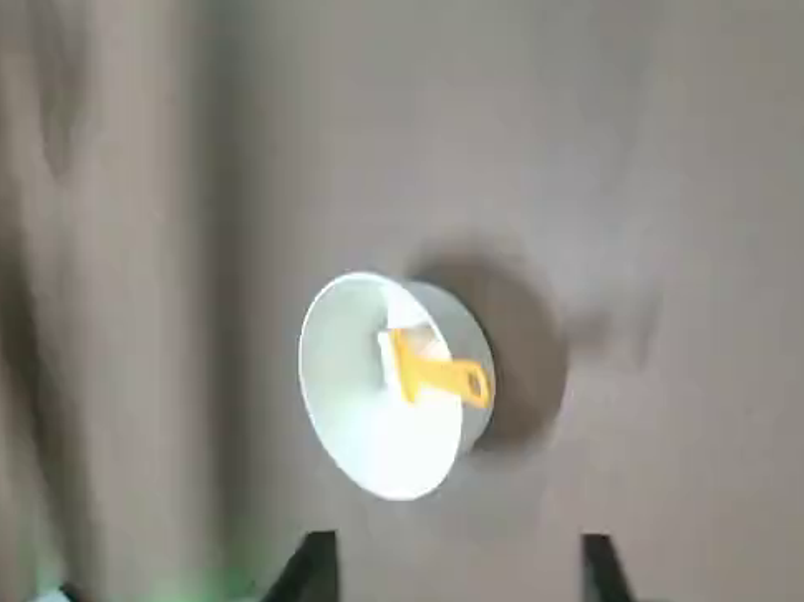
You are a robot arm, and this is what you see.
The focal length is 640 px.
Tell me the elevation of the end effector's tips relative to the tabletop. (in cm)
15.5 centimetres
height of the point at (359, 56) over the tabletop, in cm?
0.0 centimetres
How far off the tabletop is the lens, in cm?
26.2 centimetres
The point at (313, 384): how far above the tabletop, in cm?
4.1 centimetres
